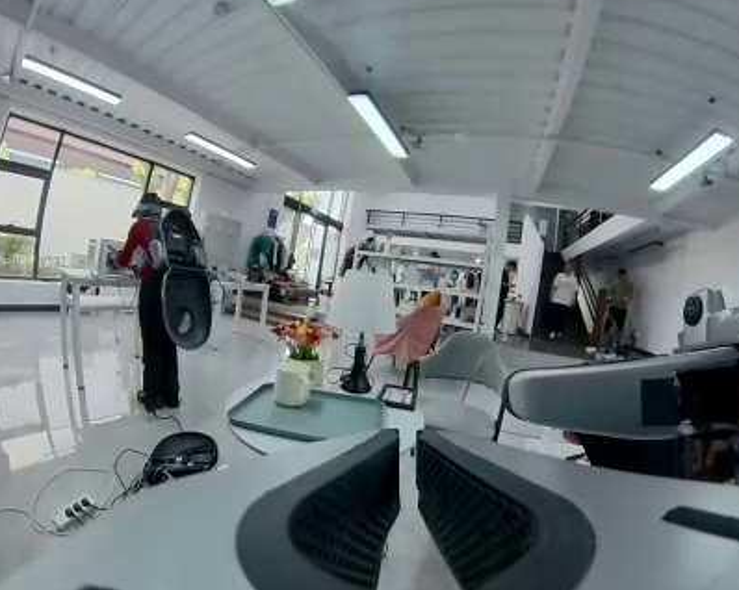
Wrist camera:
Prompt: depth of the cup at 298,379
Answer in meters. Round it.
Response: about 0.6 m

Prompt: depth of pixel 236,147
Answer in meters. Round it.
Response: about 3.9 m

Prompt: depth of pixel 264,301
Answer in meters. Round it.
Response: about 3.6 m

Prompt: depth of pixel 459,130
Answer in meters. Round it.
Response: about 2.8 m

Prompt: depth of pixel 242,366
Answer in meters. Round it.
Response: about 2.8 m

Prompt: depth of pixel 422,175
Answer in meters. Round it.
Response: about 4.3 m

